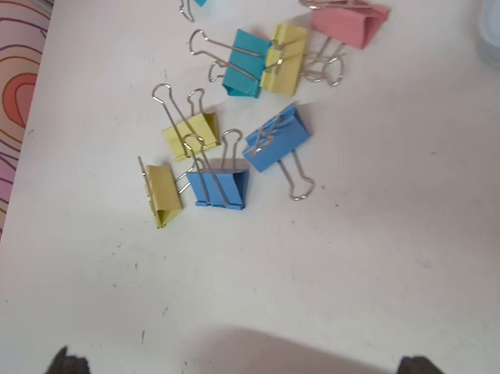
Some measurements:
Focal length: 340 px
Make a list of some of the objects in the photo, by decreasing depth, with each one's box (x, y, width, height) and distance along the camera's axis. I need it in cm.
- yellow binder clip: [138, 156, 45, 73]; 32.7 cm
- yellow binder clip: [152, 84, 67, 77]; 32.2 cm
- blue binder clip: [189, 29, 93, 68]; 31.6 cm
- blue binder clip: [184, 129, 65, 81]; 29.4 cm
- yellow binder clip: [261, 23, 83, 73]; 28.2 cm
- blue binder clip: [243, 103, 72, 98]; 27.4 cm

